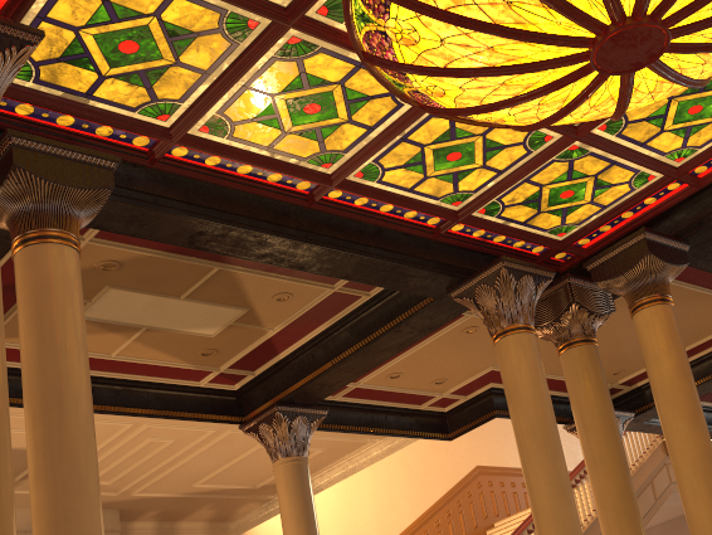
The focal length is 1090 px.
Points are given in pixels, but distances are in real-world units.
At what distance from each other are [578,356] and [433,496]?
10462mm

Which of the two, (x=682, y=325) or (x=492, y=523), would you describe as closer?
(x=682, y=325)

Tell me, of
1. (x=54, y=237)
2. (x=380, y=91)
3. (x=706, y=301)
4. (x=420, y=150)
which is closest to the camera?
(x=54, y=237)

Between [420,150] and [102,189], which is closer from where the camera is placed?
[102,189]

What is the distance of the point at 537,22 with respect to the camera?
5842 mm

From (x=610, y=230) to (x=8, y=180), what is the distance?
16.6ft

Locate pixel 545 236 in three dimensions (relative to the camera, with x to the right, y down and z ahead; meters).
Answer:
(1.61, -0.27, 9.24)

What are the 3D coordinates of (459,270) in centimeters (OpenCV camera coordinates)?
(86, 2, 902)

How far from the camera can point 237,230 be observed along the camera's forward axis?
775 cm

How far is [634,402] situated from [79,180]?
9000mm

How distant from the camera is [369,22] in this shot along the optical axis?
6.21m

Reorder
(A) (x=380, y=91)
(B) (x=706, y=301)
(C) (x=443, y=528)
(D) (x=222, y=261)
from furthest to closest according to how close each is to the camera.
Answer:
1. (C) (x=443, y=528)
2. (B) (x=706, y=301)
3. (D) (x=222, y=261)
4. (A) (x=380, y=91)

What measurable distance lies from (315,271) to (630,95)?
2.92 meters

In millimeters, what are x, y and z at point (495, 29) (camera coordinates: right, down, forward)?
(728, -1246, 5896)

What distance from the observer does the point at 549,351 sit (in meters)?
11.8

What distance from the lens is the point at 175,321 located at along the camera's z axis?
9.57 meters

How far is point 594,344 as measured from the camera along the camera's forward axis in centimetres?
933

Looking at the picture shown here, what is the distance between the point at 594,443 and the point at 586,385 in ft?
1.68

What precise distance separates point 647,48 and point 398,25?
1366 millimetres

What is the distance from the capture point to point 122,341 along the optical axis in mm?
9769

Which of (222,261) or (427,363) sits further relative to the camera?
(427,363)

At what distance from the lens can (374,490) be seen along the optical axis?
18.4 metres

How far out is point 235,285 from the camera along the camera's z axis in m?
9.16
